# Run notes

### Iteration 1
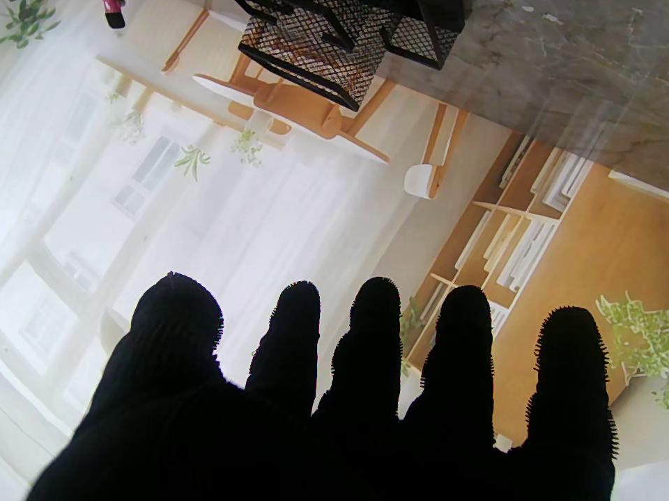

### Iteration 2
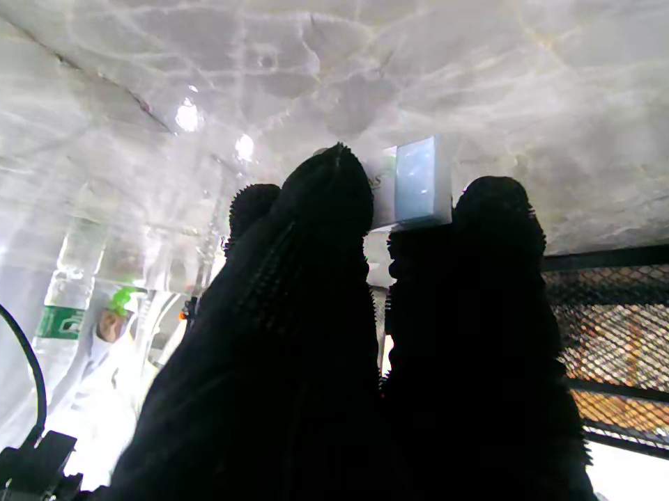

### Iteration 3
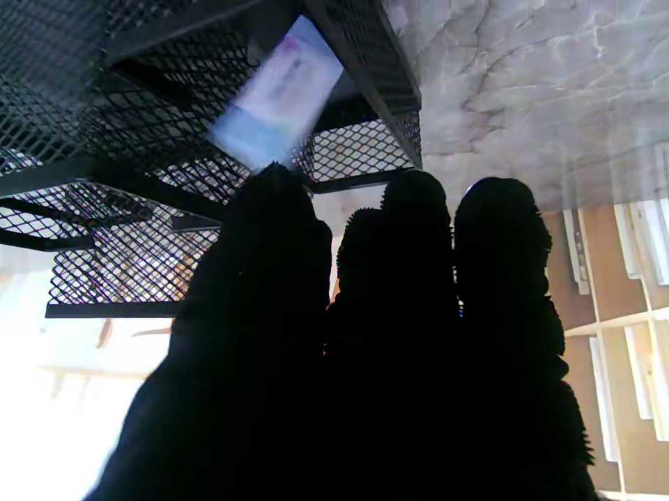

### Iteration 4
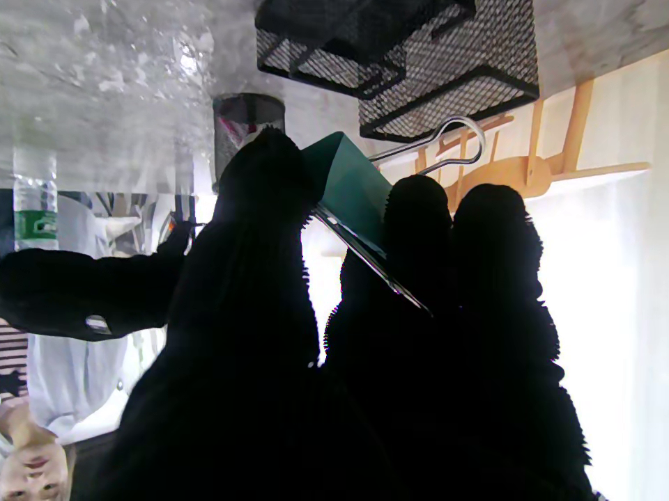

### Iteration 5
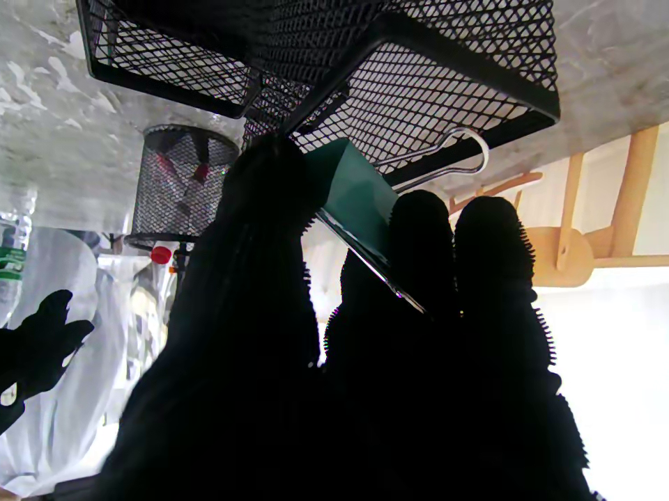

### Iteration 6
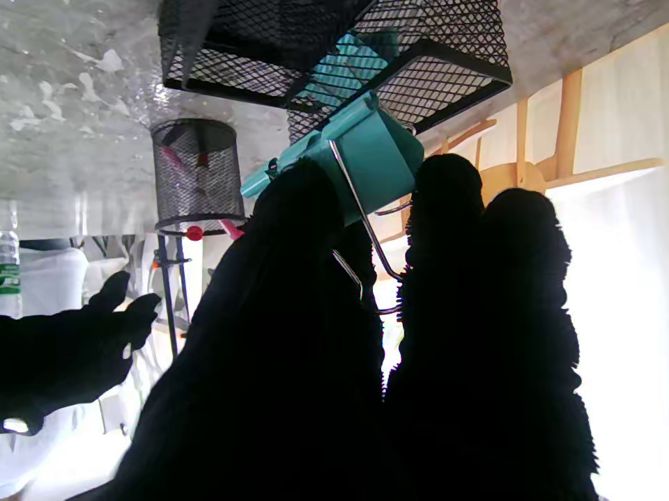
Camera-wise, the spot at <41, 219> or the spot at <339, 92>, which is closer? The spot at <339, 92>.
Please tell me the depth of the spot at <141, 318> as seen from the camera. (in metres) 0.326 m.
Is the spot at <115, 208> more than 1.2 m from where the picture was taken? No.
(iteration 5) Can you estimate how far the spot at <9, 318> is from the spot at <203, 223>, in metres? 0.607 m.
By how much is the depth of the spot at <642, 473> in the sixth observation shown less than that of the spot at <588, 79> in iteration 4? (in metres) 0.139 m.
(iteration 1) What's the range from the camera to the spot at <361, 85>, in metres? 0.314 m.
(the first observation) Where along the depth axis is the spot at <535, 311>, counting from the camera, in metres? 0.451 m.
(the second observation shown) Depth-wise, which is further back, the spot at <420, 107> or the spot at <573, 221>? The spot at <573, 221>.
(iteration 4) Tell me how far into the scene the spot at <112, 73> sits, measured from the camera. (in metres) 0.365 m.
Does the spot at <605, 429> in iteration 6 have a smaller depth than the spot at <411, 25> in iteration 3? No.
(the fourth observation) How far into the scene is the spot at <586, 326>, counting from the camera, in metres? 0.343 m.
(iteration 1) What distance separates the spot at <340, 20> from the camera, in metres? 0.273 m.
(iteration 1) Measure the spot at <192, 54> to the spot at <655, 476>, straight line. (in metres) 0.943 m.
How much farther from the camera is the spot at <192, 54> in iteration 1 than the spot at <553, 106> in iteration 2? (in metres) 0.636 m.
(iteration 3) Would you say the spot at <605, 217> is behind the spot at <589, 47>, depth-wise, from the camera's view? Yes.
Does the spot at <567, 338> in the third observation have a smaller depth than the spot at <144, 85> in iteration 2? No.
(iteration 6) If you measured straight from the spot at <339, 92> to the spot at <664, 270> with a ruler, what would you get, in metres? 0.262 m.
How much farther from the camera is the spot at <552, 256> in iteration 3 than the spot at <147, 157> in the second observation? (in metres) 0.166 m.
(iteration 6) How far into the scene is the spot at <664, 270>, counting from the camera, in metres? 0.255 m.
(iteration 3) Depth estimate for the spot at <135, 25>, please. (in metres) 0.092 m.
